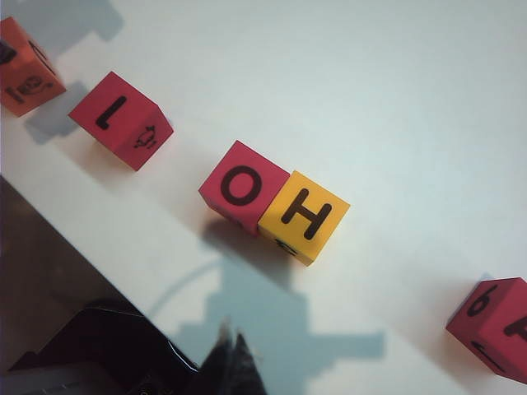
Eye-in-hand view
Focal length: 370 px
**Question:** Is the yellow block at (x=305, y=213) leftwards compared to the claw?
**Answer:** no

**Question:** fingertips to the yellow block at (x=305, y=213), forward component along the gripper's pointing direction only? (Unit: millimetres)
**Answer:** 164

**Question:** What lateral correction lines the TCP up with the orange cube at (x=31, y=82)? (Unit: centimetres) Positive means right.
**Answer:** -20.3

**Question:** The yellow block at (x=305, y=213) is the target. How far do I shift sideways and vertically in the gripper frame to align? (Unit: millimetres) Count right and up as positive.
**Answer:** 32, -71

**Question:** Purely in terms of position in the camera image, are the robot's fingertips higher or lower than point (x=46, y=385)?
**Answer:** higher

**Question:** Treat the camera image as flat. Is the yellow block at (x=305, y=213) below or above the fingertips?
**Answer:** above

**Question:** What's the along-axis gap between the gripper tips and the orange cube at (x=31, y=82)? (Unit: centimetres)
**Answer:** 26.5

